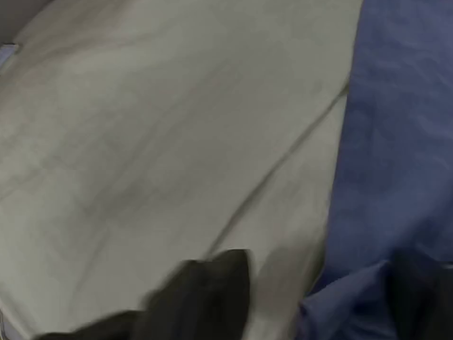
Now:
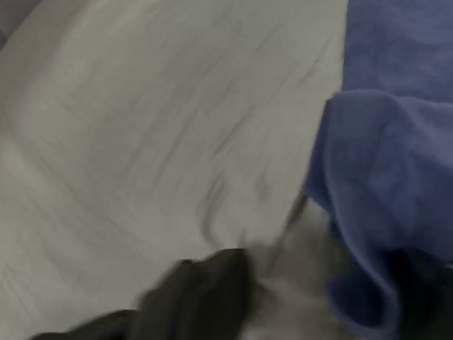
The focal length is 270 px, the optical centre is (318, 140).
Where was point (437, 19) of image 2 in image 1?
[421, 37]
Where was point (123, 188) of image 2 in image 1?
[193, 109]
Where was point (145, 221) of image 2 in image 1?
[211, 129]
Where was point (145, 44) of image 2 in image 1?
[209, 22]
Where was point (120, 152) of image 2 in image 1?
[191, 87]
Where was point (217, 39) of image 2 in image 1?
[267, 28]
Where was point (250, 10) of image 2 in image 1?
[291, 13]
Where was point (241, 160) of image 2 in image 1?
[286, 100]
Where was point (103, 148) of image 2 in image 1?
[175, 84]
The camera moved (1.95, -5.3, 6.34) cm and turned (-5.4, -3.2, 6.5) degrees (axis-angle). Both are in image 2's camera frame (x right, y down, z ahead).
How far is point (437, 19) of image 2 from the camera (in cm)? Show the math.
Same point in image 1: (421, 37)
Lens distortion: too large to triangulate
Depth by eye ≈ 17.6 cm
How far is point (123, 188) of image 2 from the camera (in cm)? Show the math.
Same point in image 1: (193, 109)
Lens distortion: too large to triangulate
Depth by eye ≈ 11.3 cm
